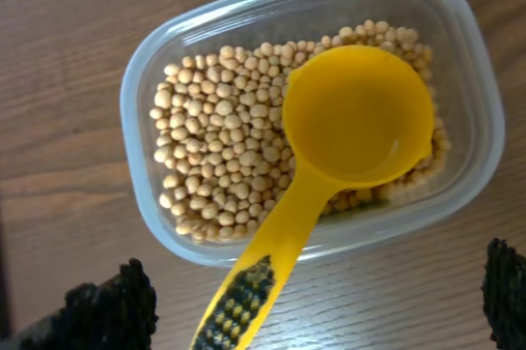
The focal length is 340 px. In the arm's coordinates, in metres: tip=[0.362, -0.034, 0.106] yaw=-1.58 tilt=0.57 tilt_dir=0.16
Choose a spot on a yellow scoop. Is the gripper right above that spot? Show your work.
Yellow scoop: pixel (358, 112)
Spot straight below the gripper: (320, 265)
Error right in the picture ~ 0.017 m
Error up in the picture ~ 0.069 m
Picture right, in the arm's axes = (cos(yaw), sin(yaw)) = (cos(-1.58), sin(-1.58)) = (-0.009, -1.000)
Picture up, in the arm's axes = (-sin(yaw), cos(yaw)) = (1.000, -0.009)
Move = error right * picture right + error up * picture up = 0.017 * (-0.009, -1.000) + 0.069 * (1.000, -0.009) = (0.069, -0.018) m
Goal = tip + move = (0.362, -0.034) + (0.069, -0.018) = (0.431, -0.052) m
Distance to move = sqrt(0.069**2 + (-0.018)**2) = 0.071 m
Lined up (within 0.02 m)? 0.071 >= 0.02, so no
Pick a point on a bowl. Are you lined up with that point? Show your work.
Bowl: pixel (282, 12)
Spot straight below the gripper: (320, 265)
Error right in the picture ~ -0.017 m
Error up in the picture ~ 0.115 m
Picture right, in the arm's axes = (cos(yaw), sin(yaw)) = (cos(-1.58), sin(-1.58)) = (-0.009, -1.000)
Picture up, in the arm's axes = (-sin(yaw), cos(yaw)) = (1.000, -0.009)
Move = error right * picture right + error up * picture up = -0.017 * (-0.009, -1.000) + 0.115 * (1.000, -0.009) = (0.115, 0.016) m
Goal = tip + move = (0.362, -0.034) + (0.115, 0.016) = (0.477, -0.018) m
Distance to move = sqrt(0.115**2 + 0.016**2) = 0.116 m
Lined up (within 0.02 m)? 0.116 >= 0.02, so no
